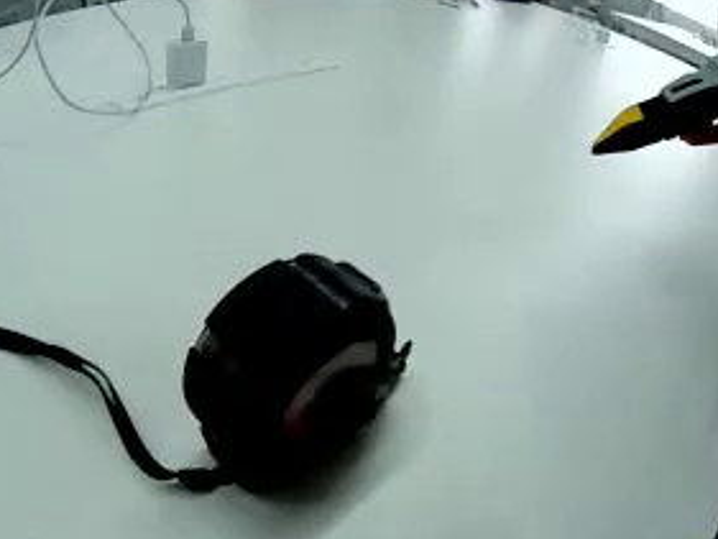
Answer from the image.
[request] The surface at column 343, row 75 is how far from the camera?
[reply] Roughly 66.8 cm
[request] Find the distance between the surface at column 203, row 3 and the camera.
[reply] Roughly 98.0 cm
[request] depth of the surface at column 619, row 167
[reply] Roughly 57.9 cm
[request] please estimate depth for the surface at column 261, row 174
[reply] Roughly 42.7 cm
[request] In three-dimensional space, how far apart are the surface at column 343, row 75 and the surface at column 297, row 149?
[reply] Roughly 24.4 cm
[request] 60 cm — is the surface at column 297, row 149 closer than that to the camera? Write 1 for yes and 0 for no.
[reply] 1
